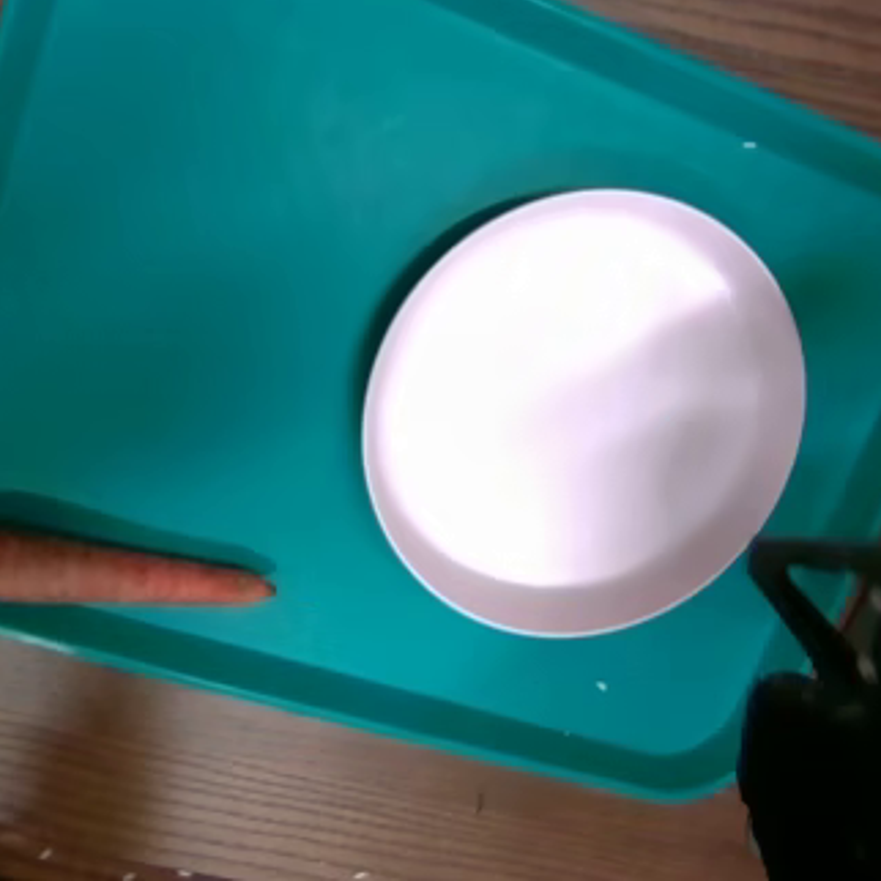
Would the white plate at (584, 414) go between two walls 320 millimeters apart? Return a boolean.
true
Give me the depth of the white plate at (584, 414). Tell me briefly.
The camera is separated from the white plate at (584, 414) by 375 millimeters.
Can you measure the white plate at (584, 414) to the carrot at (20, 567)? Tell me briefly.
The white plate at (584, 414) and the carrot at (20, 567) are 236 millimeters apart.
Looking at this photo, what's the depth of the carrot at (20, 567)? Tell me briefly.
Along the camera's viewing axis, the carrot at (20, 567) is 342 millimeters out.
